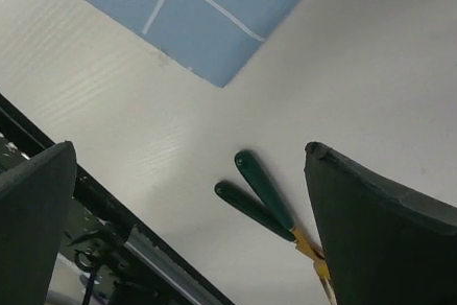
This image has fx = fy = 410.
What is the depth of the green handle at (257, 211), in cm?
34.8
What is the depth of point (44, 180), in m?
0.12
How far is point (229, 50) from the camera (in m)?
0.25
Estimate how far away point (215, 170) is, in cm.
32.5
